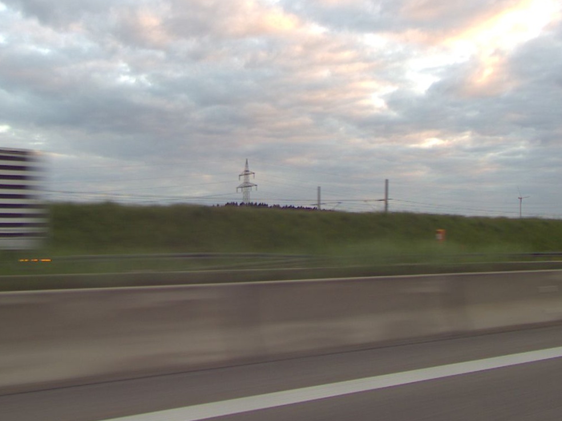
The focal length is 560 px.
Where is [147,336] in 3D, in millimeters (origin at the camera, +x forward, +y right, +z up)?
(5447, -1333, -1206)

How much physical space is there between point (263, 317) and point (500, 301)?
168 inches

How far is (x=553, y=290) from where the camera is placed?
9.62 metres

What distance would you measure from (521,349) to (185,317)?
4301 millimetres

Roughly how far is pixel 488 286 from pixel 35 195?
1286cm

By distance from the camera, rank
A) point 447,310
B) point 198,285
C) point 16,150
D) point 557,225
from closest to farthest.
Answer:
1. point 198,285
2. point 447,310
3. point 16,150
4. point 557,225

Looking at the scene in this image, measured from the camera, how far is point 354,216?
40645mm

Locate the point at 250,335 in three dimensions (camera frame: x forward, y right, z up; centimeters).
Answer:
(608, -35, -131)

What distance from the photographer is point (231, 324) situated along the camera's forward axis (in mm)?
6012

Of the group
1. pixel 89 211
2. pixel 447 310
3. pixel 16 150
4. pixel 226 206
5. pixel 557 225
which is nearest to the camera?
pixel 447 310

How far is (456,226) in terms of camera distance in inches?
1817

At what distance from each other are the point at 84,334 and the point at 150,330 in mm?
648

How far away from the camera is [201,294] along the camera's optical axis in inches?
230

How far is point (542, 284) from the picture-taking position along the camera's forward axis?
948cm

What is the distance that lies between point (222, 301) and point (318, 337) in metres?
1.31

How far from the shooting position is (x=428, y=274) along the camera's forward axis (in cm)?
803

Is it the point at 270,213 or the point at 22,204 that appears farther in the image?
the point at 270,213

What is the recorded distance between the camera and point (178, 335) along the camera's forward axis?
18.5 ft

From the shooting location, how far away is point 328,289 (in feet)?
22.5

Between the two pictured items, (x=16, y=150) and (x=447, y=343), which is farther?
(x=16, y=150)

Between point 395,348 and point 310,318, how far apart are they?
1.18 m

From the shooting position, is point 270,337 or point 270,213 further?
point 270,213

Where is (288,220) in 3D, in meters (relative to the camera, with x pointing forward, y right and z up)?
(36.83, 0.42, -0.60)
